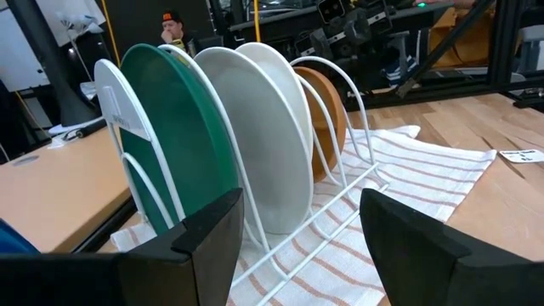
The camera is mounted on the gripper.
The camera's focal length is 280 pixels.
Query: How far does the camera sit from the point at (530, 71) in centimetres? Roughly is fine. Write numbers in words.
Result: Sixty-five centimetres.
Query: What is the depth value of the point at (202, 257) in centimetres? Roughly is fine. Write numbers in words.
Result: Six centimetres.
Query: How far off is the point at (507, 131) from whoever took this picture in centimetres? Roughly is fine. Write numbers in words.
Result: Forty-six centimetres.
